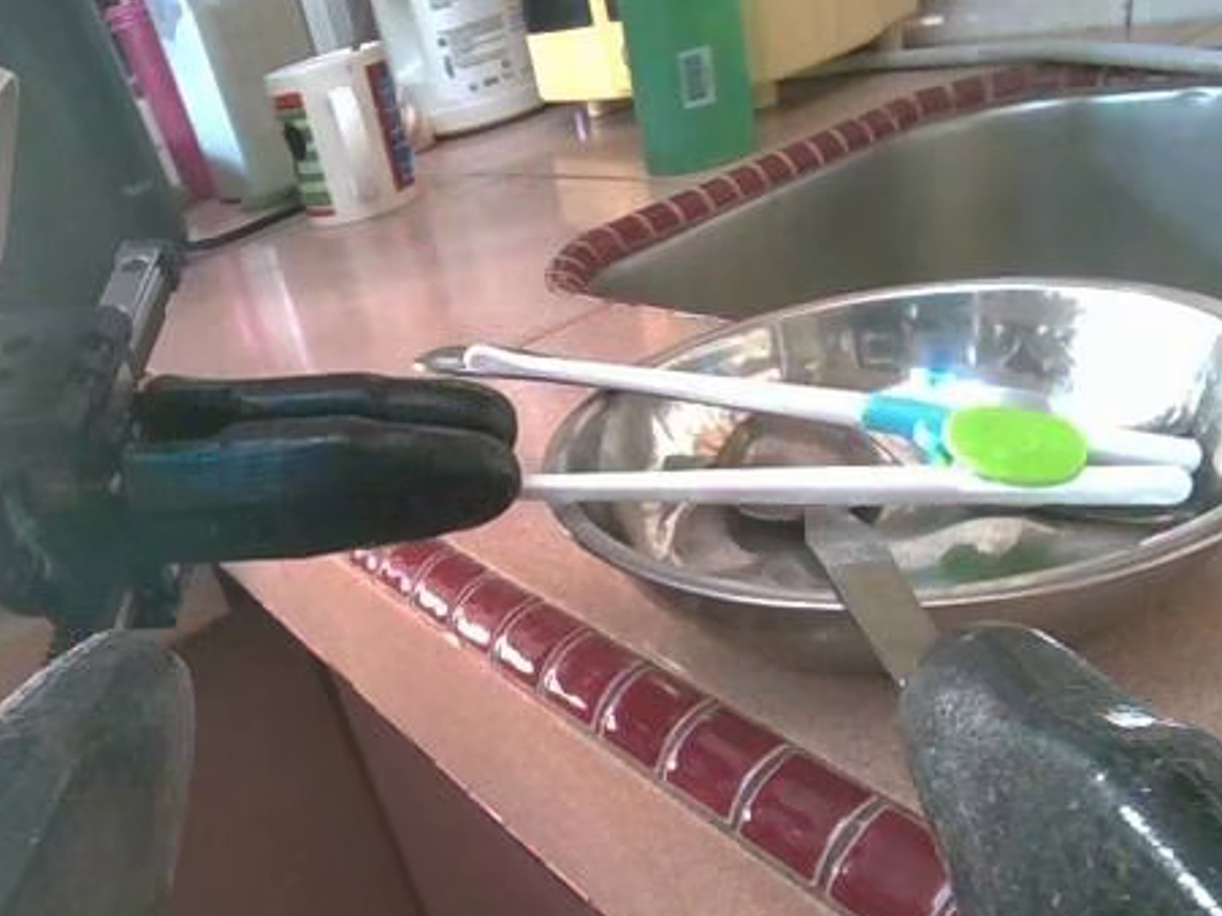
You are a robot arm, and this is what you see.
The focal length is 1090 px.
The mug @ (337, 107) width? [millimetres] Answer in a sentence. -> The real-world width of the mug @ (337, 107) is close to 70 millimetres.
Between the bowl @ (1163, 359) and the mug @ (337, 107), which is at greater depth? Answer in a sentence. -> Between the bowl @ (1163, 359) and the mug @ (337, 107), the greater distance from the camera belongs to the mug.
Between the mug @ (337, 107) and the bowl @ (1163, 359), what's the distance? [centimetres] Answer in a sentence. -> Going straight from the mug @ (337, 107) to the bowl @ (1163, 359) covers 55.0 centimetres.
